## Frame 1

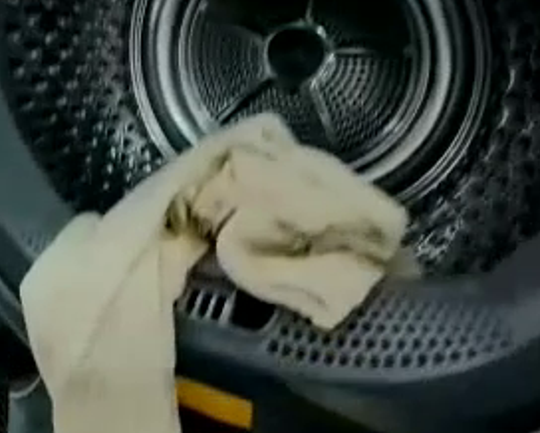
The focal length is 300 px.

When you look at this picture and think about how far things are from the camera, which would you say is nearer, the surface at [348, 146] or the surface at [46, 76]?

The surface at [46, 76], by the look of it.

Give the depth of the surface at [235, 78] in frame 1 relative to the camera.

0.522 m from the camera.

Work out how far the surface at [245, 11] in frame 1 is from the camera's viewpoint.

The camera is 0.483 m from the surface at [245, 11] in frame 1.

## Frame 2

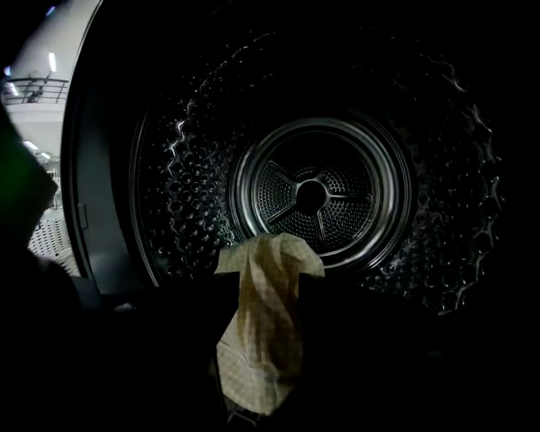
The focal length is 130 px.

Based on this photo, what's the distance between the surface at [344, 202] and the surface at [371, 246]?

~0.155 m

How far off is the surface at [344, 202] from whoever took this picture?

I'd estimate 0.351 m.

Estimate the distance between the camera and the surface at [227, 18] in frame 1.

About 0.491 m.

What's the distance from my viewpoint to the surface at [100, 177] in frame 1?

0.401 m.

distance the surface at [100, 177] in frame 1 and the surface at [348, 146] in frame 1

Roughly 0.401 m in a straight line.

